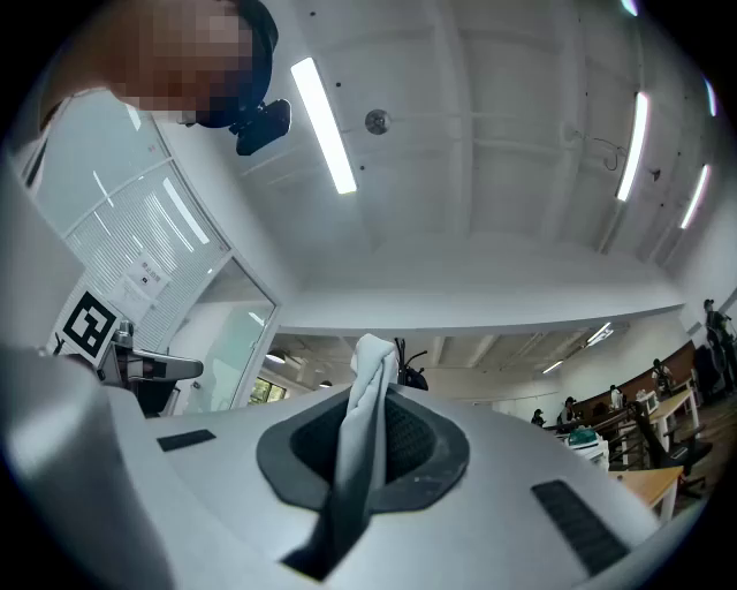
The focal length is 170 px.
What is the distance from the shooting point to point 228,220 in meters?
1.537

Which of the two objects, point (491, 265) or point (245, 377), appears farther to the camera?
point (491, 265)

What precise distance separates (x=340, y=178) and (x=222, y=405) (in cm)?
250.7

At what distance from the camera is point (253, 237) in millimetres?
1891

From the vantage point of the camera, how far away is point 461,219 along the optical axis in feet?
7.419

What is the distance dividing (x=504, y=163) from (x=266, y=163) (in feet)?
10.357

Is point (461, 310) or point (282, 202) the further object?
point (282, 202)

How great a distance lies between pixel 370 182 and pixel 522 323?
252.6 cm

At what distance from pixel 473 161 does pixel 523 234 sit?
59.66 inches

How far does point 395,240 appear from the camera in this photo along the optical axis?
2.822 metres

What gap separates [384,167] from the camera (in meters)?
1.968

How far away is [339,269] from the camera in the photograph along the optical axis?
272.9cm

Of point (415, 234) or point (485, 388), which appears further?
point (485, 388)

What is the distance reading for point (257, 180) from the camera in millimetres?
1902

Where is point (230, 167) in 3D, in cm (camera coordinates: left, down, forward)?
(170.1, -158.8, 150.0)

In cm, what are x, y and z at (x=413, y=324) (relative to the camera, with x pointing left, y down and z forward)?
(-47.1, 29.1, 179.9)

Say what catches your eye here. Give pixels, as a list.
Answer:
- cloth (359, 461)

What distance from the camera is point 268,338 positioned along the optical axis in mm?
1983
